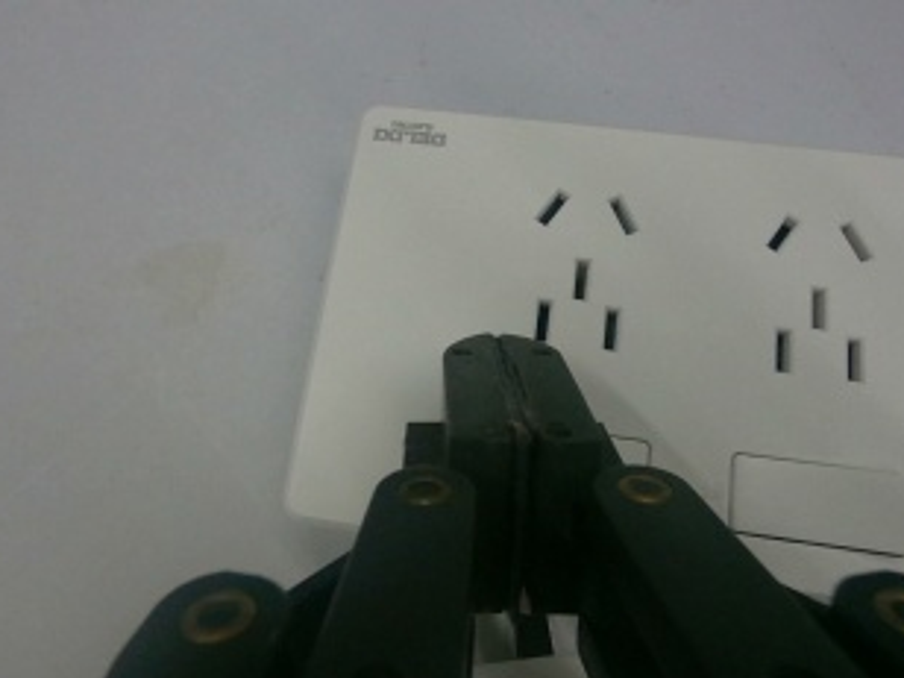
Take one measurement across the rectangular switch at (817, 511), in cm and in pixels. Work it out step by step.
Actual size ≈ 1.4 cm
Opposite edges: (814, 544), (823, 465)
Size in the image = √((823 − 814)² + (544 − 465)²) = 80 px
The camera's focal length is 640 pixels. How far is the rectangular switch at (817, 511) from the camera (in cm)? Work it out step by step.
Distance = focal length × actual size / size in the image = 640 × 1.4 / 80 = 11.2 cm
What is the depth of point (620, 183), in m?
0.13
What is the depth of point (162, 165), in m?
0.16
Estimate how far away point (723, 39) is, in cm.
16.2
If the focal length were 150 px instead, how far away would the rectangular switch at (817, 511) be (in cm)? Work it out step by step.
Distance = focal length × actual size / size in the image = 150 × 1.4 / 80 = 2.6 cm
